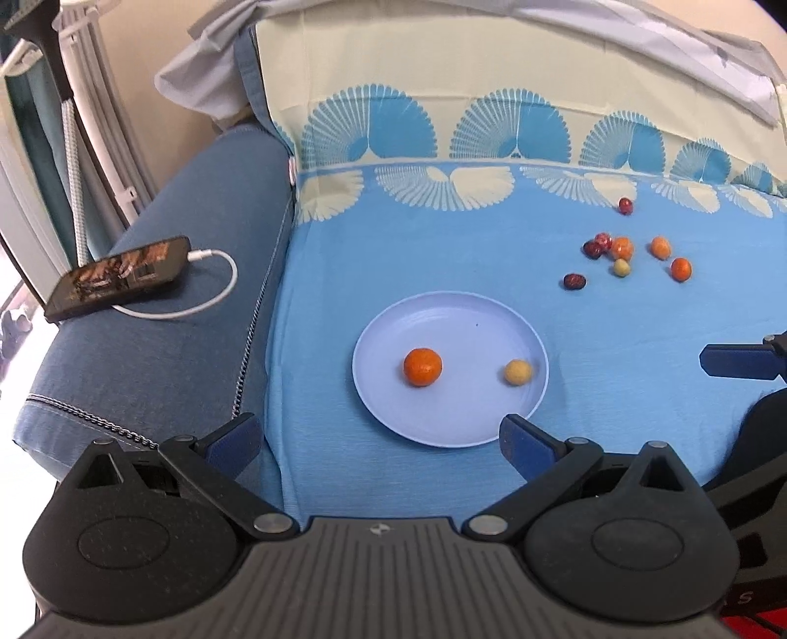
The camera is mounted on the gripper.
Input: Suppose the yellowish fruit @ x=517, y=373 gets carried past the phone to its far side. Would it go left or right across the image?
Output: left
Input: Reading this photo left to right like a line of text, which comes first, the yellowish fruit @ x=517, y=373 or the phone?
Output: the phone
